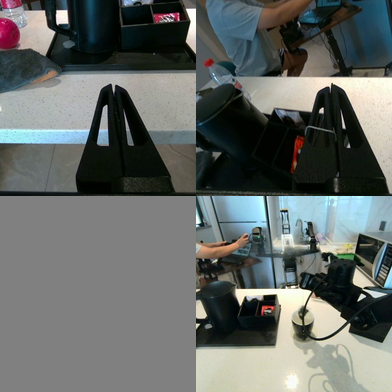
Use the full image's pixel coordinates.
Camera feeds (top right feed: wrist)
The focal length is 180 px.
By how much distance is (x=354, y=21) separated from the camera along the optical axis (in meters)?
1.484

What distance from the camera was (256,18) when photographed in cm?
97.8

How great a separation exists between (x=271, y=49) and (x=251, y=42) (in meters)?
0.183

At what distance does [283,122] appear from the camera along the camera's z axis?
0.430 metres

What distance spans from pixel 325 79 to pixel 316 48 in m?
2.094

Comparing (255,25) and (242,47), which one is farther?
(242,47)

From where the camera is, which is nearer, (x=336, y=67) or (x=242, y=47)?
(x=242, y=47)

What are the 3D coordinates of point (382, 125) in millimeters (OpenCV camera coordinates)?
(188, 58, 351)

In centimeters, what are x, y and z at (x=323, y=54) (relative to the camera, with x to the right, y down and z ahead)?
(40.0, -58.1, 232.2)

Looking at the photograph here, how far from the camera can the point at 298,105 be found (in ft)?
1.828

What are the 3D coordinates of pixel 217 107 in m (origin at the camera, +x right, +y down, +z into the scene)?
(-0.148, 0.019, 0.364)

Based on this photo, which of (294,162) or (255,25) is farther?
(255,25)

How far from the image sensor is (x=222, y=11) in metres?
0.991

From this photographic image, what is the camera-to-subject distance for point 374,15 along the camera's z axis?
134.5cm

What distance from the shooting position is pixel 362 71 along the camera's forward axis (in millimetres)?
1737

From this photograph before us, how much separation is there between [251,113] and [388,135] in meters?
0.299

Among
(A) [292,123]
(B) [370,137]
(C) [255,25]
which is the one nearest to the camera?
(B) [370,137]

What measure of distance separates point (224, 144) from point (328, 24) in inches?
37.57

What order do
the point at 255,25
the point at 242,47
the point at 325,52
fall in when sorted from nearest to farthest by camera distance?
the point at 255,25
the point at 242,47
the point at 325,52

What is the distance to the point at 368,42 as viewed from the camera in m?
1.545

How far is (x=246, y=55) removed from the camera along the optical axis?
120.6 centimetres

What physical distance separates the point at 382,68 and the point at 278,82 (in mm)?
1311

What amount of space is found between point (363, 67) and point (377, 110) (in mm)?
1528
